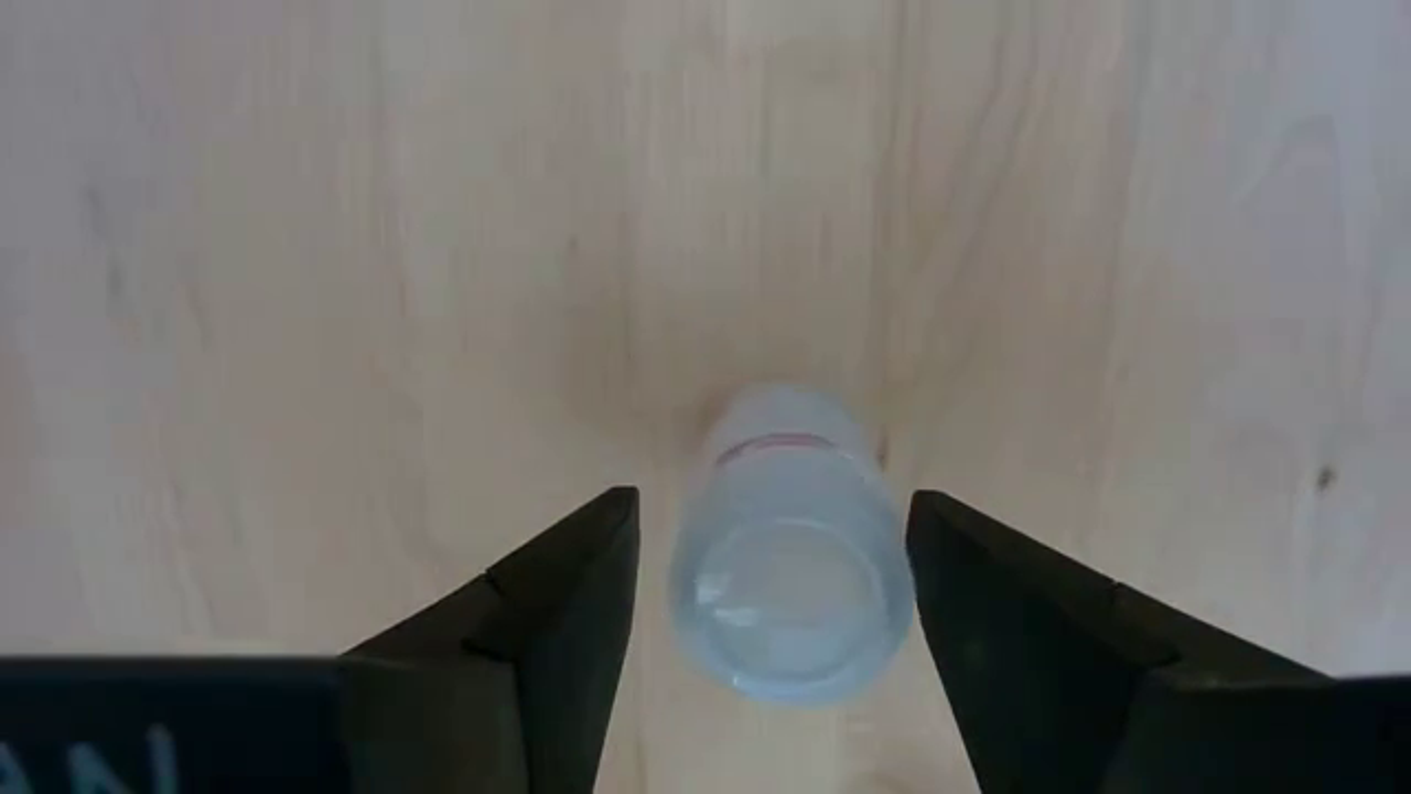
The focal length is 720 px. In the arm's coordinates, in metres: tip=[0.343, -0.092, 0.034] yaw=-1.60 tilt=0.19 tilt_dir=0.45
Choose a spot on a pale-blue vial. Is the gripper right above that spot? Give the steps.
Pale-blue vial: pixel (788, 567)
Spot straight below the gripper: (777, 528)
Offset right in the image ≈ 0.002 m
Offset up in the image ≈ -0.001 m
Image right, in the arm's axes = (cos(yaw), sin(yaw)) = (cos(-1.60), sin(-1.60)) = (-0.029, -1.000)
Image up, in the arm's axes = (-sin(yaw), cos(yaw)) = (1.000, -0.029)
Move = offset right · image right + offset up · image up = 0.002 · (-0.029, -1.000) + (-0.001) · (1.000, -0.029) = (-0.001, -0.002) m
Goal = tip + move = (0.343, -0.092) + (-0.001, -0.002) = (0.342, -0.094) m
Length of the move = √((-0.001)² + (-0.002)²) = 0.002 m
Lined up (within 0.02 m)? 0.002 < 0.02, so yes
